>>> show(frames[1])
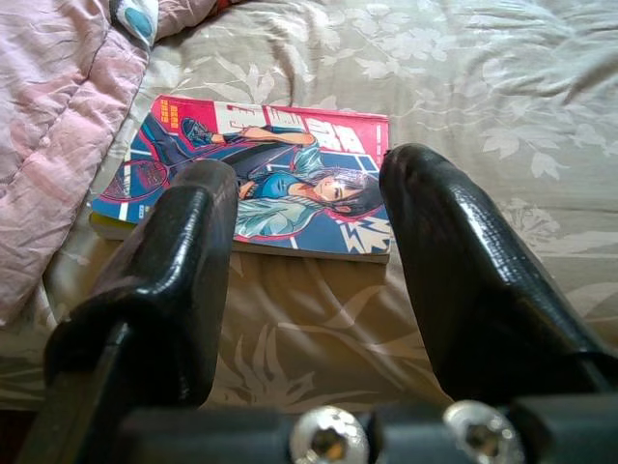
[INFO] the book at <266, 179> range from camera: 0.30 m
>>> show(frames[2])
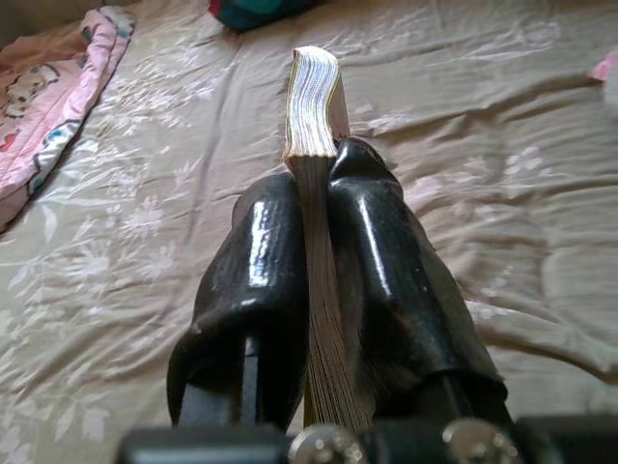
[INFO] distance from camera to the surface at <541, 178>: 0.45 m
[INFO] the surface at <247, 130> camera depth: 0.67 m
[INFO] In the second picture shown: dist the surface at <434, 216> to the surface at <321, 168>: 0.41 m
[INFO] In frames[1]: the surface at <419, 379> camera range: 0.26 m
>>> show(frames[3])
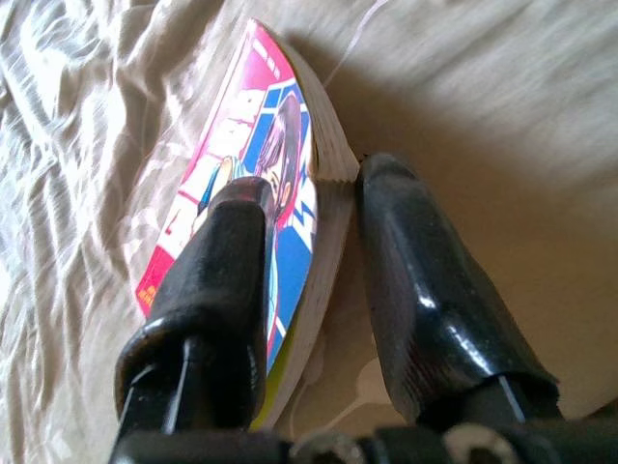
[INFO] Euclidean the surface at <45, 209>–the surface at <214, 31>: 0.26 m
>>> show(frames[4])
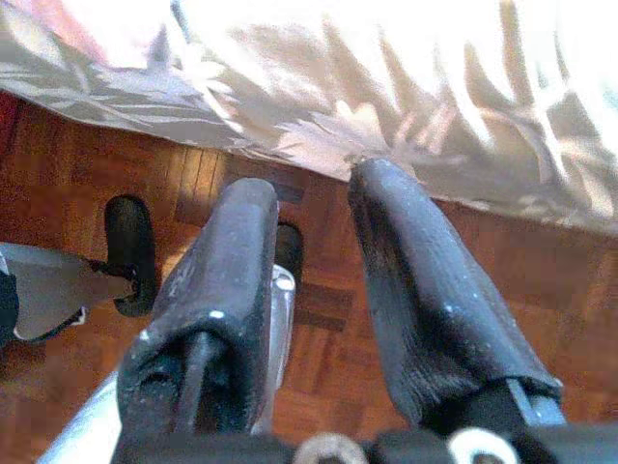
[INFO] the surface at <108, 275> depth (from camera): 0.56 m
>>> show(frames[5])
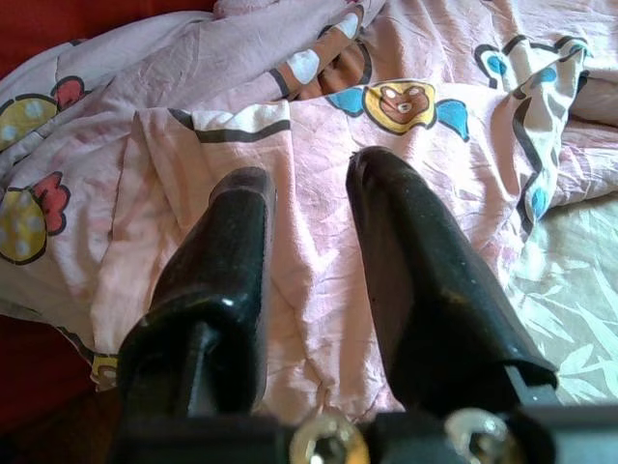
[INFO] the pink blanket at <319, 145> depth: 0.31 m
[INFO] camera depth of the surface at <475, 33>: 0.50 m
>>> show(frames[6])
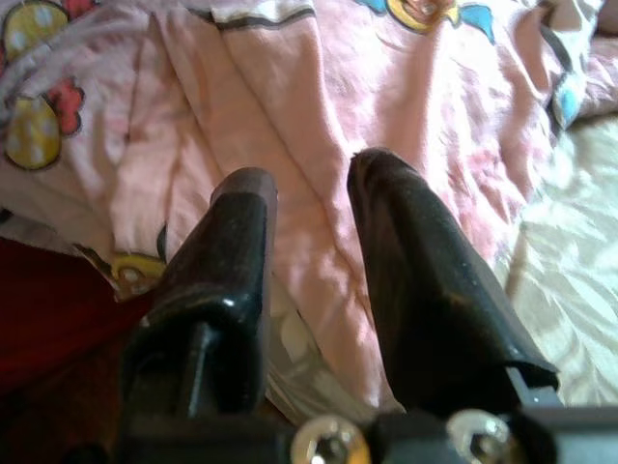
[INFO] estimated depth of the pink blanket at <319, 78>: 0.27 m
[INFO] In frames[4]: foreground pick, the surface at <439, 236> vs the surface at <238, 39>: The surface at <439, 236>
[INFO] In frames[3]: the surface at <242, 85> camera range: 0.20 m
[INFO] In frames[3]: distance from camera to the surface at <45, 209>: 0.36 m
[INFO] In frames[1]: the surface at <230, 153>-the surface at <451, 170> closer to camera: The surface at <451, 170>
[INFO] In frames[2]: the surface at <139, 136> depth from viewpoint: 0.77 m
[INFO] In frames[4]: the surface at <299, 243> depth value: 0.66 m
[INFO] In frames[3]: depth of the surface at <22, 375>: 0.40 m
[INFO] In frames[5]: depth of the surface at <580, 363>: 0.31 m
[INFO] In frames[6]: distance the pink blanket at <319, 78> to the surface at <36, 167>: 0.25 m
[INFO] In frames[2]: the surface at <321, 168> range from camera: 0.08 m
